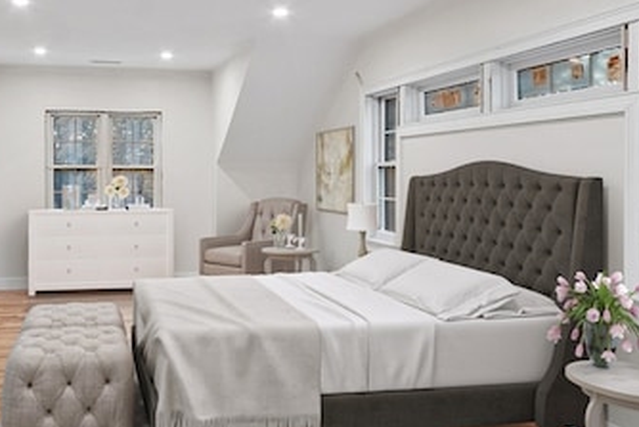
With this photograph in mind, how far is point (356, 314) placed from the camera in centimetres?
358

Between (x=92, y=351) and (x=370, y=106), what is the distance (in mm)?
3732

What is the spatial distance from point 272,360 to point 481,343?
97 cm

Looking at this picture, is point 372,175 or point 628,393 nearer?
point 628,393

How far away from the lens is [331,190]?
23.3ft

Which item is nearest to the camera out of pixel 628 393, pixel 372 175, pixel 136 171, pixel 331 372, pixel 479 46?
pixel 628 393

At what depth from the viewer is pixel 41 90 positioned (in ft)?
25.4

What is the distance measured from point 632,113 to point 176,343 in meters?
2.21

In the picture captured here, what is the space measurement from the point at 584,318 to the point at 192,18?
11.9 ft

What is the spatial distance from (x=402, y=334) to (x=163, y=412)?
110 cm

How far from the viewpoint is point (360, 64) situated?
643cm

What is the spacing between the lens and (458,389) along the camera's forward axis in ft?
11.4

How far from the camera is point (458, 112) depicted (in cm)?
506

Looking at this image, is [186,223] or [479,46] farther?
[186,223]

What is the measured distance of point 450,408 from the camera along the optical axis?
11.4 feet

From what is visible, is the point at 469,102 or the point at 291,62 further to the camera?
the point at 291,62

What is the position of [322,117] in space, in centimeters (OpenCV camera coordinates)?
(2, -95, 740)

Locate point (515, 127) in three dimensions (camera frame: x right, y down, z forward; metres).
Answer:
(1.08, -0.48, 4.24)

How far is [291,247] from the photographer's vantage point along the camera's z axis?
6698mm

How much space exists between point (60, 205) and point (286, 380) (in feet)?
18.1

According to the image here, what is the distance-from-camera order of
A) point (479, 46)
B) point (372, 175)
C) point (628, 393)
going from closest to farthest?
point (628, 393), point (479, 46), point (372, 175)

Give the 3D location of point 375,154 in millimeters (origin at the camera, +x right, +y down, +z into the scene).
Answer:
(471, -510, 6399)

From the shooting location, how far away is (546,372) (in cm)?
356
